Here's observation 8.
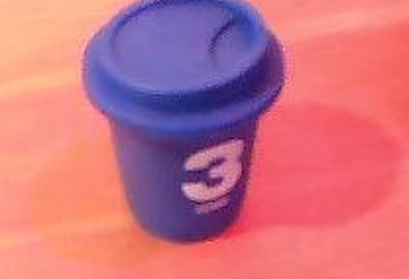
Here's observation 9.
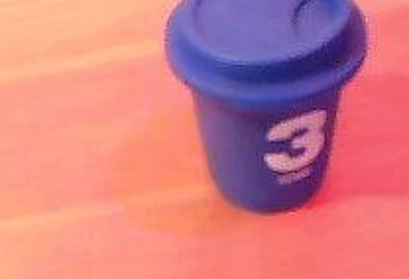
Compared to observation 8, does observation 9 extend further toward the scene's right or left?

Left

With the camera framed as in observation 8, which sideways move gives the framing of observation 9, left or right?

Left

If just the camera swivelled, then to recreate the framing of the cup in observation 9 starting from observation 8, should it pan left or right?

Left

